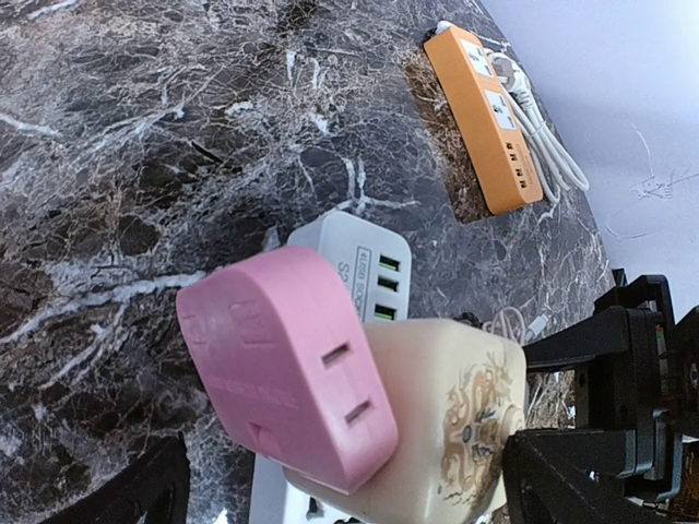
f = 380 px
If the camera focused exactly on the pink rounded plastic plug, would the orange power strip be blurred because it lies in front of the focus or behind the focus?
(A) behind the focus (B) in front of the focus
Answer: A
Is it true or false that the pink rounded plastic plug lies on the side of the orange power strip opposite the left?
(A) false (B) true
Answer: A
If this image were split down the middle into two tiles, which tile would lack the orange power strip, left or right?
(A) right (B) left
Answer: B
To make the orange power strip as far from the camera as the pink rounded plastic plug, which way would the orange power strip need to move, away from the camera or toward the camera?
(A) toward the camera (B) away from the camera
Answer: A
